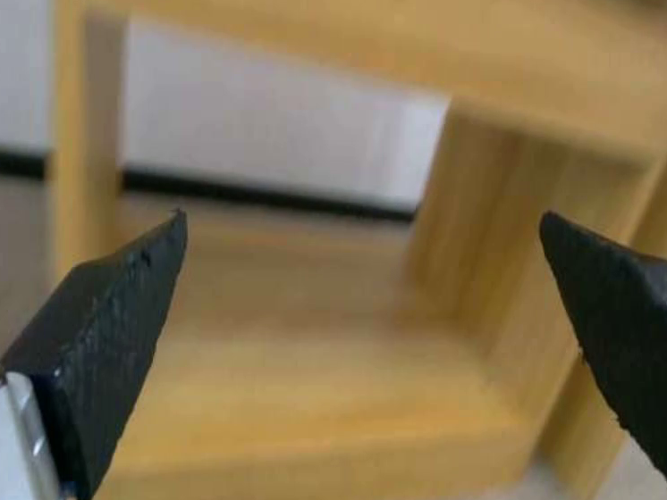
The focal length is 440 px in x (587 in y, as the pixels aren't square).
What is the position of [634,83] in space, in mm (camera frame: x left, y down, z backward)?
(-252, -105, -359)

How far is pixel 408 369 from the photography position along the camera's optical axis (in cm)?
47.6

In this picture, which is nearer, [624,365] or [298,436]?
[624,365]

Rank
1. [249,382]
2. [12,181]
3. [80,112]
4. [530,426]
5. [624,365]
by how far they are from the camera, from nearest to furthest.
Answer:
[624,365]
[80,112]
[249,382]
[530,426]
[12,181]

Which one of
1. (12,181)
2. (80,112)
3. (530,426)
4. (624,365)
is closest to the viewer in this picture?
(624,365)

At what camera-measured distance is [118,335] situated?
8.4 cm

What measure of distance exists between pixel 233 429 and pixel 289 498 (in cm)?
9.9

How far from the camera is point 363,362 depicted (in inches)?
18.23

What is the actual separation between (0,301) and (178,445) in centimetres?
33.2

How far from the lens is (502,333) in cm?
54.2

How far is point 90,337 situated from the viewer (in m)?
0.07

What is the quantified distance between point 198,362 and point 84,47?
0.731 feet

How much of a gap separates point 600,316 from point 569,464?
546 millimetres

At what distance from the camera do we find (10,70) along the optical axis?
2.330 ft

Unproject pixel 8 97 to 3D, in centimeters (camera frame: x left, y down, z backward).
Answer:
(55.7, -19.6, -72.6)

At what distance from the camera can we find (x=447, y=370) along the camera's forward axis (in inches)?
19.59

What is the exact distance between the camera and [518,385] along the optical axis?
51.7 cm

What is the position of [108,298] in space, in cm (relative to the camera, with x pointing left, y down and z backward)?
(4.2, 0.7, -8.1)

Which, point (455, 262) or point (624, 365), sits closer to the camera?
point (624, 365)

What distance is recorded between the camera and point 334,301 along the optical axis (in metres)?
0.52

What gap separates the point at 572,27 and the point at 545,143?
0.19m

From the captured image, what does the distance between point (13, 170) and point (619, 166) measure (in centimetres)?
87.5

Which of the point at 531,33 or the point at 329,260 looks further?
the point at 329,260
